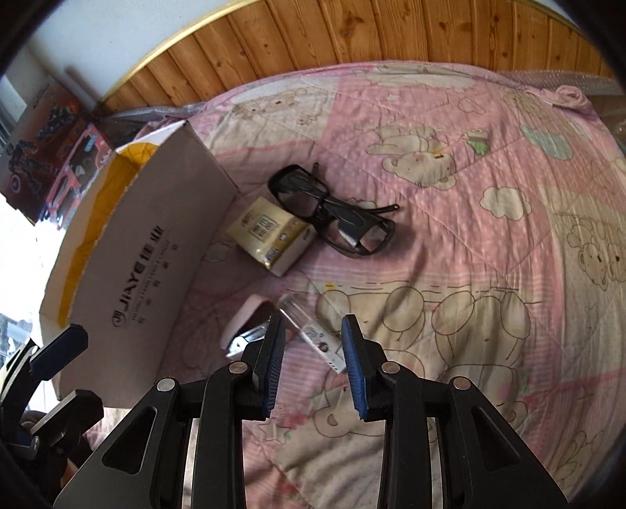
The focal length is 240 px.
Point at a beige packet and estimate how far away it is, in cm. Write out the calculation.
Location: (266, 230)
Edges: (252, 256), (288, 212)
Span in pixels = sqrt((288 - 252)**2 + (256 - 212)**2) = 57 px
Actual span ~ 5.2 cm
Depth = focal length * actual span / span in pixels = 240 * 5.2 / 57 = 21.9 cm
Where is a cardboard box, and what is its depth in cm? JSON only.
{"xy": [137, 271], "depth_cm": 18.2}
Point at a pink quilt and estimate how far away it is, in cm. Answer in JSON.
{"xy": [499, 280], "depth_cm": 15.7}
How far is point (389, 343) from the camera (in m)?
0.169
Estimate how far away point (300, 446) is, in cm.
14.8
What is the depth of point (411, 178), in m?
0.225
